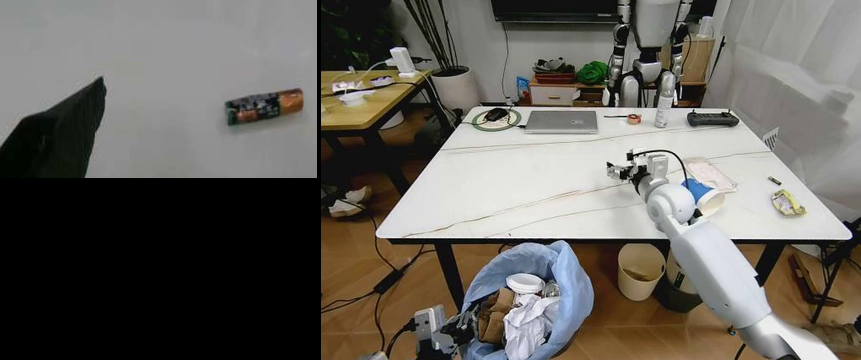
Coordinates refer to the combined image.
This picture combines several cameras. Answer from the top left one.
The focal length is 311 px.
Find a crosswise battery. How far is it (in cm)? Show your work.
Location: (264, 106)
Edge pixels: (226, 113), (302, 99)
Span in pixels = √((302 − 226)² + (113 − 99)²) = 77 px
Real span ≈ 4.4 cm
Distance from the camera = focal length × real span ÷ span in pixels = 311 × 4.4 ÷ 77 = 17.8 cm
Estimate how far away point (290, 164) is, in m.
0.16
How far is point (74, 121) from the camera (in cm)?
9.4
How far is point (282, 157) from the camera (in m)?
0.16
